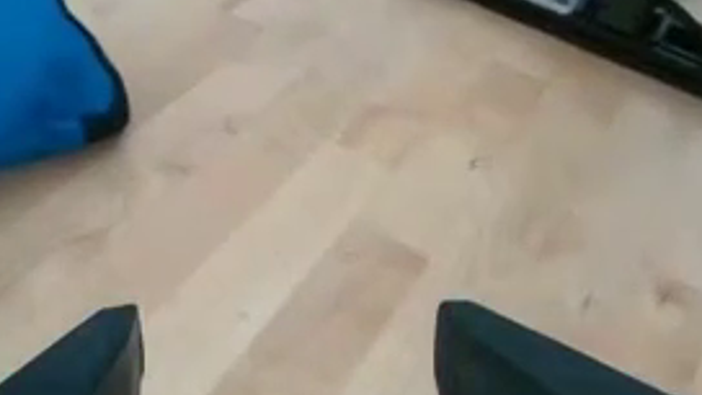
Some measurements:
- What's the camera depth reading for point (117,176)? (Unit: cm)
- 47.0 cm
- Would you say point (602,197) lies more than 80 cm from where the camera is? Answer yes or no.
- No
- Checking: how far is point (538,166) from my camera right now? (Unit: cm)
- 56.3 cm
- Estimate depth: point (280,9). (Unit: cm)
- 63.9 cm
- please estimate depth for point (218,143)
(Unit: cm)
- 51.0 cm
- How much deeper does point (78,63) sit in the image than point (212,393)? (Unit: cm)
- 6.8 cm
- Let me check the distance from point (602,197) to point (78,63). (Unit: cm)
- 33.2 cm
